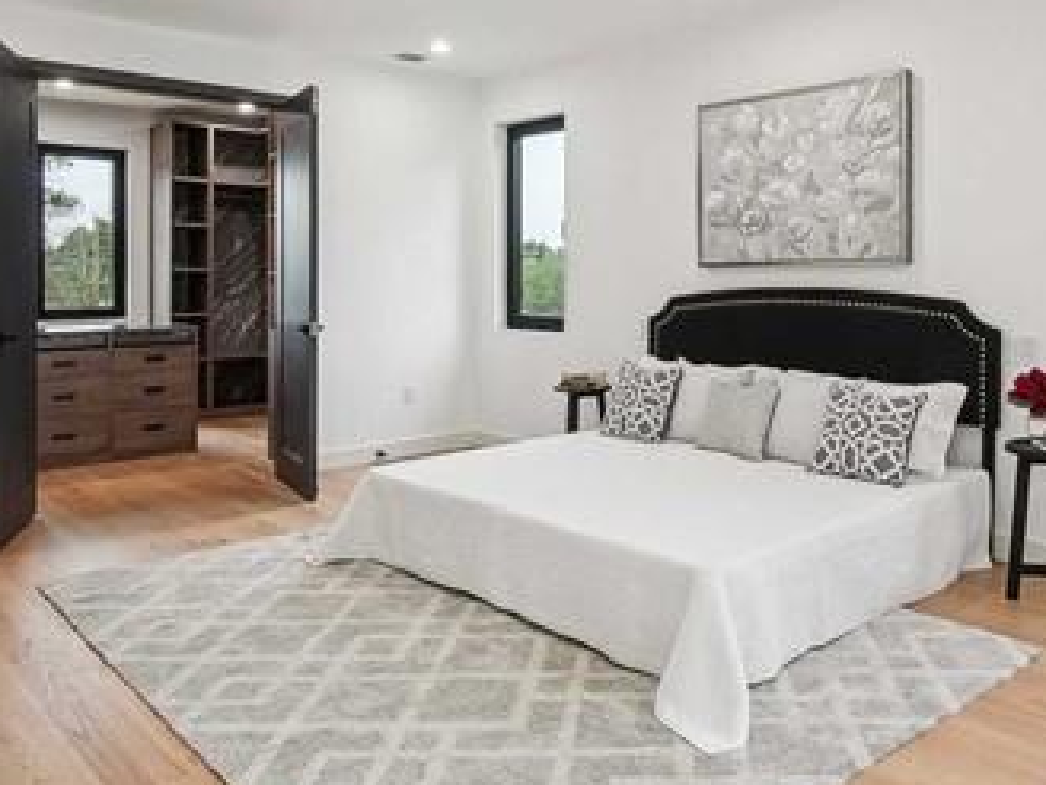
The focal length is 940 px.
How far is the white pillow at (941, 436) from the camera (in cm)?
378.7
